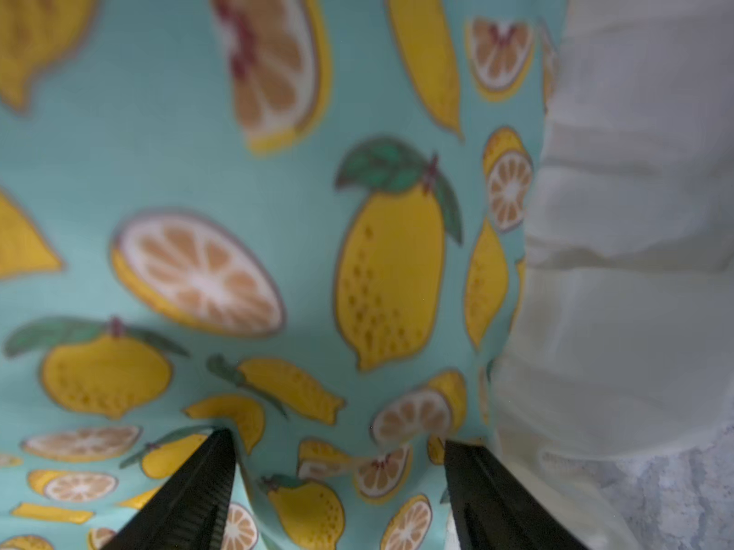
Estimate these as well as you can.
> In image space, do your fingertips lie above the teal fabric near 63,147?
No.
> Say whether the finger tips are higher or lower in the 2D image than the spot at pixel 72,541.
The finger tips are higher in the 2D image.
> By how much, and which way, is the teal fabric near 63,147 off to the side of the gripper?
Looks like 4.0 centimetres to the left.
